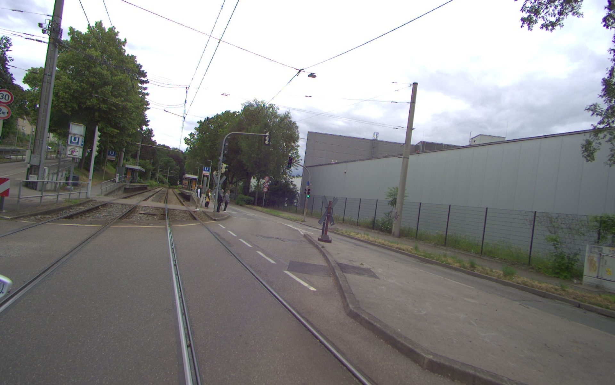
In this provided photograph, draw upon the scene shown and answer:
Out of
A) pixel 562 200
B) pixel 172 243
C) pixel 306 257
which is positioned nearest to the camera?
pixel 172 243

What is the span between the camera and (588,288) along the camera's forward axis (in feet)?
38.4

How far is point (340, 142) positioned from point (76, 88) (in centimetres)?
3370

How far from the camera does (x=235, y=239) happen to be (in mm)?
10825

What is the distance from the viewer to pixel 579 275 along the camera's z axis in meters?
13.4

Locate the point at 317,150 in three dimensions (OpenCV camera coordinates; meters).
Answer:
(1.36, -7.69, 50.08)

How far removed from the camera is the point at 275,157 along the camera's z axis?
145ft

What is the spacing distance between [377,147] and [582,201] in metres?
34.4

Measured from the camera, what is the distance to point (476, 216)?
21.6 metres

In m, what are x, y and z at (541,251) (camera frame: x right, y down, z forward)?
(13.01, 2.73, 17.70)

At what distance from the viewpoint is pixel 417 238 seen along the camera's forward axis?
2186 cm

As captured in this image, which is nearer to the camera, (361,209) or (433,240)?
(433,240)

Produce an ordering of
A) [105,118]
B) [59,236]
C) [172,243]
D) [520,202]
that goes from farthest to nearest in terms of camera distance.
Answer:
[105,118] → [520,202] → [172,243] → [59,236]

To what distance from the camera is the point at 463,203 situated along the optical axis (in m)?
22.6

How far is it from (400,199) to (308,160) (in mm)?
28706

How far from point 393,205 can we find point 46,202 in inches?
824

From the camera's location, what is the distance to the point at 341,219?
104 feet

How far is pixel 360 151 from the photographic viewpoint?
49669 mm

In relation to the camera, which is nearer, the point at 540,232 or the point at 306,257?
the point at 306,257

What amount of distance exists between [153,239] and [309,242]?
688cm

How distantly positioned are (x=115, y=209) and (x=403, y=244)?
52.9 feet

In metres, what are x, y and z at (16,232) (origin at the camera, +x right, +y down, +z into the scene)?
(-6.54, 0.67, 7.07)

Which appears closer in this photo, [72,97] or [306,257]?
[306,257]
